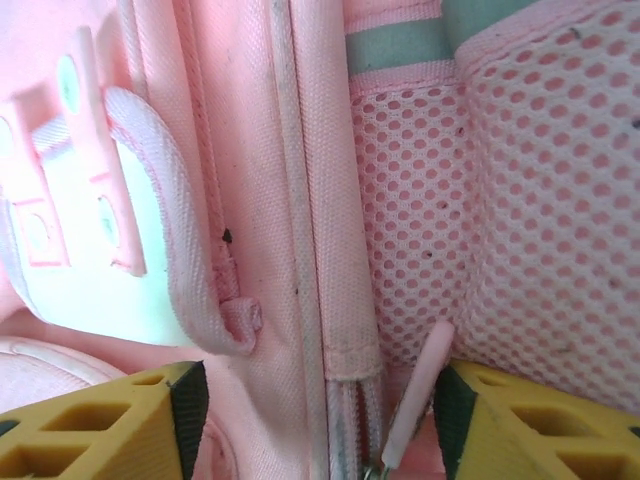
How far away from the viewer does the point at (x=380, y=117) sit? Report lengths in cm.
8.4 centimeters
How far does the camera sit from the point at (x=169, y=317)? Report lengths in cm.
10.1 centimeters
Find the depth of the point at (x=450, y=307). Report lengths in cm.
8.8 centimeters
